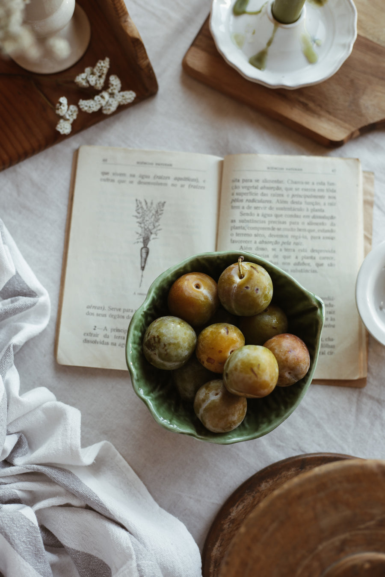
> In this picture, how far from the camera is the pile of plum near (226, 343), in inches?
17 in
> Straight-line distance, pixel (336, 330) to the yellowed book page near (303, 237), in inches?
3 in
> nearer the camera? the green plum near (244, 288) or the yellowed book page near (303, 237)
the green plum
